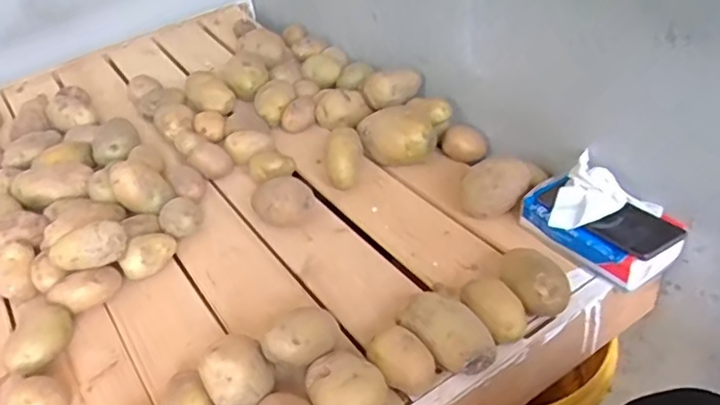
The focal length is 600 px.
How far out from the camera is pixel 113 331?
0.68 meters

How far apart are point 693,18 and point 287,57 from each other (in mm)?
756

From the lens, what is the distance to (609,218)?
0.65m

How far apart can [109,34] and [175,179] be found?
0.64 m

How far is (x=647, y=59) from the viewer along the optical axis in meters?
0.60

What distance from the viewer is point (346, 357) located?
1.829 feet

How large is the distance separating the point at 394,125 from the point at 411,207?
4.66 inches

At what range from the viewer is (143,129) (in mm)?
1043

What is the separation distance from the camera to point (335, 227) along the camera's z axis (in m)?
0.76

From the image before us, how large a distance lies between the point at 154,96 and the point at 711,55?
32.44 inches

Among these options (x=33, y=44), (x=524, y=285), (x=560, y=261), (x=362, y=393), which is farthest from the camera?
(x=33, y=44)

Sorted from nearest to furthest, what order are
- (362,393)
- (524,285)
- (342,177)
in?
(362,393) → (524,285) → (342,177)

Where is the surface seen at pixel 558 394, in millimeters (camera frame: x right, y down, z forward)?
(301, 292, 904)

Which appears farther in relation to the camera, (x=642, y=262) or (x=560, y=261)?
(x=560, y=261)

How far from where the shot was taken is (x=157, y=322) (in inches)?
27.08

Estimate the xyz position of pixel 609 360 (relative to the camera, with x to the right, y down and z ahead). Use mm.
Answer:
(291, 184, 693)

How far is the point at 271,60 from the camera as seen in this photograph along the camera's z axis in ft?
3.64

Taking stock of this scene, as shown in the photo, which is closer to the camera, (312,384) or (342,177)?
(312,384)

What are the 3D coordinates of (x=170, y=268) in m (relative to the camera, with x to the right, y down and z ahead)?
(-0.240, 0.084, 0.755)

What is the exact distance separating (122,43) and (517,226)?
0.96m

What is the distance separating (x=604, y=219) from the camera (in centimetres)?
64.9

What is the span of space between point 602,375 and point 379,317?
27.3 centimetres

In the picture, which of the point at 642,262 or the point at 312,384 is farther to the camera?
the point at 642,262
